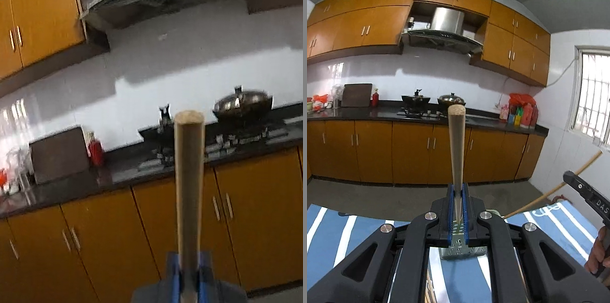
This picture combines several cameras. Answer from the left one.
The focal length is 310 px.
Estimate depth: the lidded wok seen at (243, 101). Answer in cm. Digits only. 145.7
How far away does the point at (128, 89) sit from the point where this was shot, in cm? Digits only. 193.7
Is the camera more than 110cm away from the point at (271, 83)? Yep
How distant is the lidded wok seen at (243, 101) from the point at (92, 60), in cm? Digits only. 103.3
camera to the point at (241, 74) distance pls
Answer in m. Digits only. 1.791
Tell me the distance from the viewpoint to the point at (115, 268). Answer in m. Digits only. 1.497
